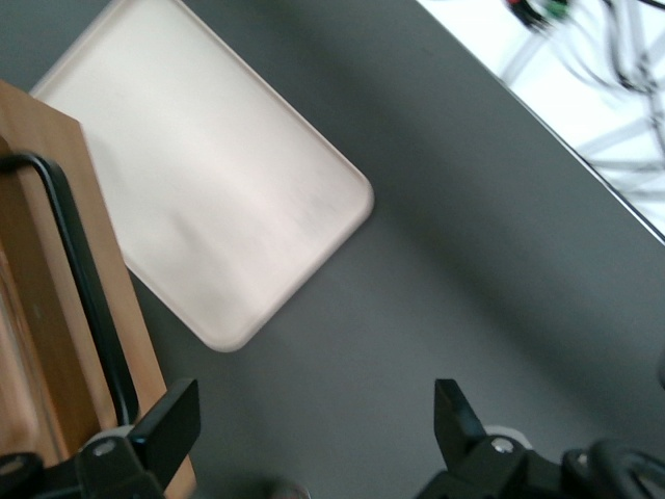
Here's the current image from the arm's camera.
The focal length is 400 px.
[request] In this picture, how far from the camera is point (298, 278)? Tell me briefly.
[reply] The camera is separated from point (298, 278) by 47.7 cm.
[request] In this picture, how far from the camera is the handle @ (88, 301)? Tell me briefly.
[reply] The camera is separated from the handle @ (88, 301) by 22.0 cm.
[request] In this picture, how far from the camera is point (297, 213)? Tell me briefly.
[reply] The camera is separated from point (297, 213) by 47.5 cm.
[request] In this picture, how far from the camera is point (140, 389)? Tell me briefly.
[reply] The camera is separated from point (140, 389) by 26.7 cm.
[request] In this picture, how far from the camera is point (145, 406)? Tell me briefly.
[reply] The camera is separated from point (145, 406) by 26.7 cm.
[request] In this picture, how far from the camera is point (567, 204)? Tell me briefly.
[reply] The camera is separated from point (567, 204) by 46.4 cm.
